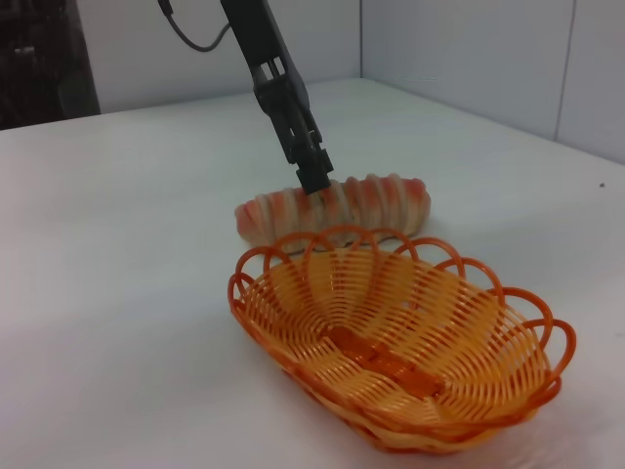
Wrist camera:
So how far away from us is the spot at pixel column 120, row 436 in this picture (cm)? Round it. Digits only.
28
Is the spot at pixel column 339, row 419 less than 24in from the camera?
yes
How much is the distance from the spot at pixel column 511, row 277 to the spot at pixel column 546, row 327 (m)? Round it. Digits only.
0.13
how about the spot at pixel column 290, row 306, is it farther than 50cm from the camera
no
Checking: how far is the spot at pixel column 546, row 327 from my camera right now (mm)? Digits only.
261
